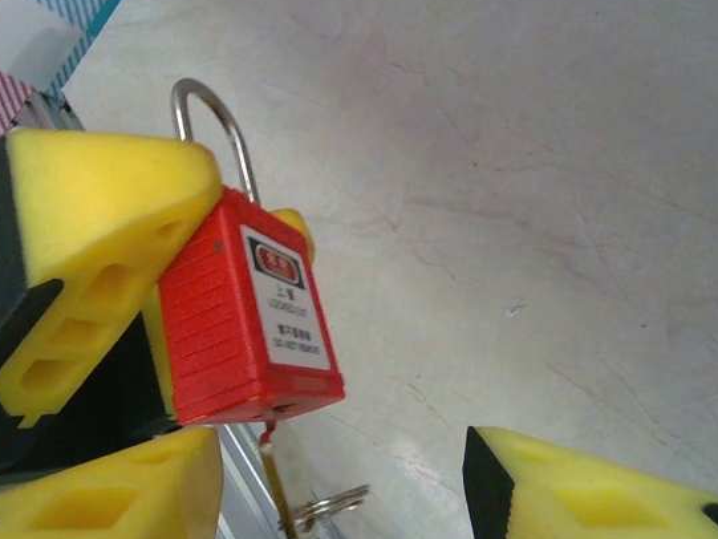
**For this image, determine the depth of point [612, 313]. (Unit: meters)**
I'd say 0.262 m.

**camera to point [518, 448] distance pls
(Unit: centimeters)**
Around 8.2 cm.

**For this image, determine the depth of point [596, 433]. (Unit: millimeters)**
256 mm.

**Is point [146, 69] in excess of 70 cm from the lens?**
No.

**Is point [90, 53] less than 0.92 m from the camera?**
Yes.

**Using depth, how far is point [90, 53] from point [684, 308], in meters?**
Looks like 0.579 m.

